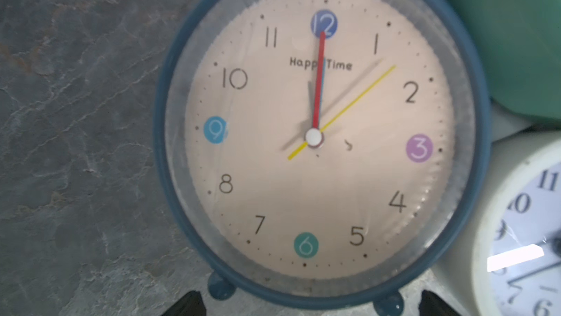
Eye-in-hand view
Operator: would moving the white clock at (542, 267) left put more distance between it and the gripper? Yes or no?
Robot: no
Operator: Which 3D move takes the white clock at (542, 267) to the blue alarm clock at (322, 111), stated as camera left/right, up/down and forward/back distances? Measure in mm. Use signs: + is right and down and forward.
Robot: [-86, -57, +3]
